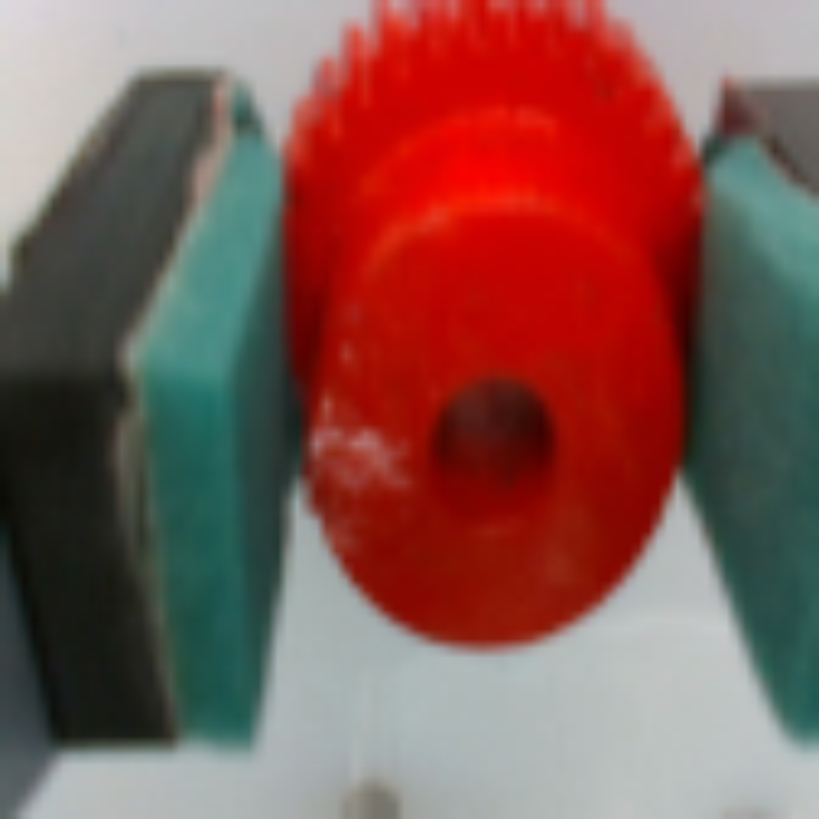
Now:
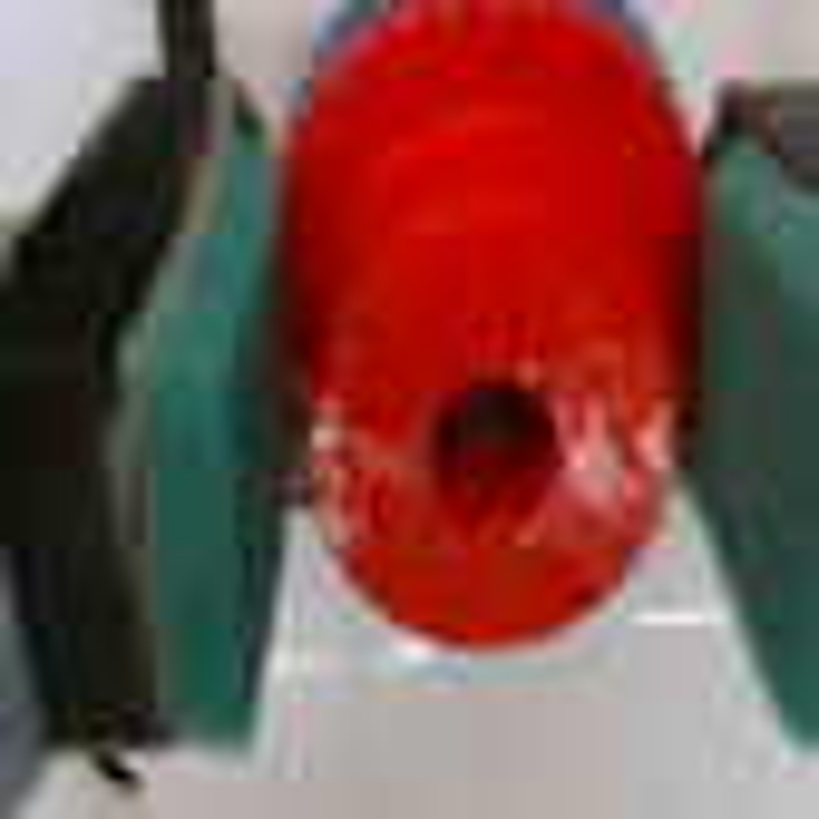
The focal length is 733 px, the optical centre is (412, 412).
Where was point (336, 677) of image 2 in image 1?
out of view
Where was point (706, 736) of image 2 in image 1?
out of view
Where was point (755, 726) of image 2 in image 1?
out of view
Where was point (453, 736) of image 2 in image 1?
out of view
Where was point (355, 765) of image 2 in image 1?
out of view
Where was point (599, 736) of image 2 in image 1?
out of view
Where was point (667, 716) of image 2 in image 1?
out of view
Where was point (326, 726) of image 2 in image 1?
out of view
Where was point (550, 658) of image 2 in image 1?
out of view
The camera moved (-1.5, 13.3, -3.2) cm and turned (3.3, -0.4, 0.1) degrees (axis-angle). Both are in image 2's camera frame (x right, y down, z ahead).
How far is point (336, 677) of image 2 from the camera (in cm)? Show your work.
Match in image 1: out of view, so can't triangulate
Depth by eye ≈ 39.0 cm
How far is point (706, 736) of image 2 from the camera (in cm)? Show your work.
Match in image 1: out of view, so can't triangulate
Depth by eye ≈ 40.6 cm
